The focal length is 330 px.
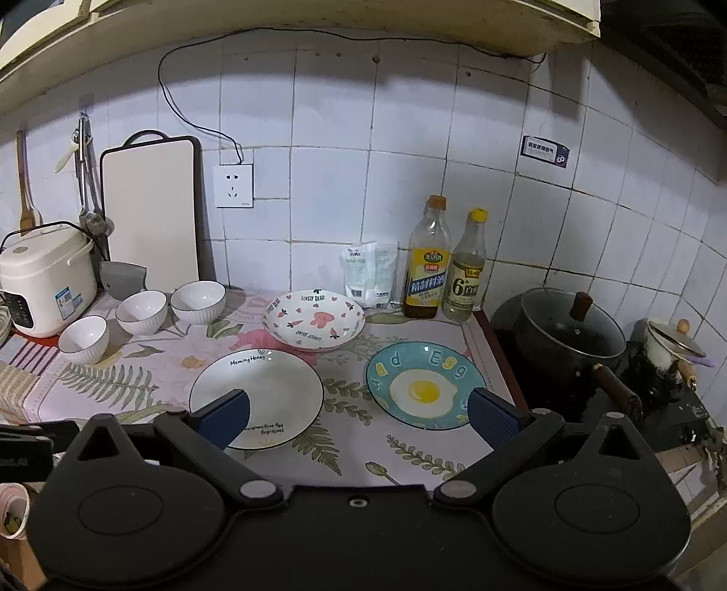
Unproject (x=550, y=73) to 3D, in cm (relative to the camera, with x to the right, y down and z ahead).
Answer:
(39.1, -48.9, 47.1)

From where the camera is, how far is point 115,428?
0.068 m

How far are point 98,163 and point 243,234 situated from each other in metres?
0.433

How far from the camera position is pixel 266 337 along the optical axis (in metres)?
0.629

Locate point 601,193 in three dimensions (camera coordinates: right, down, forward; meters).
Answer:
(0.569, -0.283, 0.601)

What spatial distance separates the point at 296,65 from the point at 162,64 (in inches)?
11.67

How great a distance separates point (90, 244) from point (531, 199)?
3.327ft

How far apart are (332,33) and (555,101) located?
0.462 metres

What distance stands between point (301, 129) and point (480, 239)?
42.2cm

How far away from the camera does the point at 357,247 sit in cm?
68.6

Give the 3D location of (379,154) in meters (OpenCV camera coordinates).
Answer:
(0.042, -0.308, 0.598)

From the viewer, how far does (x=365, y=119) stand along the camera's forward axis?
0.560m

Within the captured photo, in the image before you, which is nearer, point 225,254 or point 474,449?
point 474,449

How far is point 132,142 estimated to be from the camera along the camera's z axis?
1.815 ft

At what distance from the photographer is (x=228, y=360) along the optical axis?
0.527m

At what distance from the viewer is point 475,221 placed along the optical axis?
0.640m

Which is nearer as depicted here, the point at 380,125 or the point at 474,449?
the point at 474,449

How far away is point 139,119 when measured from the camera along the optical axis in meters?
0.529

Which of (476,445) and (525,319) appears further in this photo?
(525,319)

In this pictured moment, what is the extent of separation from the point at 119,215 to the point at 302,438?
64.7 centimetres

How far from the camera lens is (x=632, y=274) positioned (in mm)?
708
